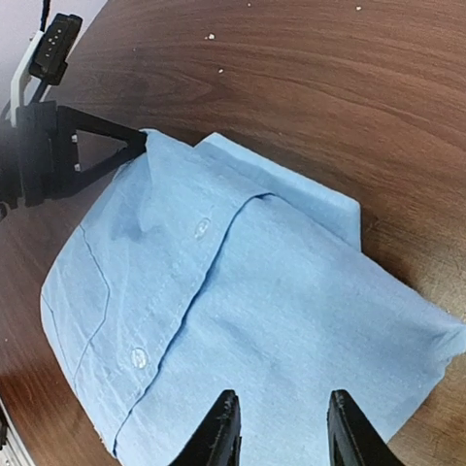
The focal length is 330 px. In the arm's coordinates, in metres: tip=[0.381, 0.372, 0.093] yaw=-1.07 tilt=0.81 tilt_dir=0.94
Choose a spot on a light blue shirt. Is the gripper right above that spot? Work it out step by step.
Light blue shirt: at (254, 320)
Where the gripper would land: (326, 384)
Offset right in the image ≈ -0.034 m
Offset up in the image ≈ 0.030 m
Image right, in the arm's axes = (cos(yaw), sin(yaw)) = (cos(-1.07), sin(-1.07)) = (0.480, -0.877)
Image up, in the arm's axes = (-sin(yaw), cos(yaw)) = (0.877, 0.480)
Move = offset right × image right + offset up × image up = -0.034 × (0.480, -0.877) + 0.030 × (0.877, 0.480) = (0.010, 0.044) m
Goal = tip + move = (0.381, 0.372) + (0.010, 0.044) = (0.391, 0.416) m
Distance to move = √(0.010² + 0.044²) = 0.045 m
Lined up (within 0.02 m)? 0.045 ≥ 0.02, so no
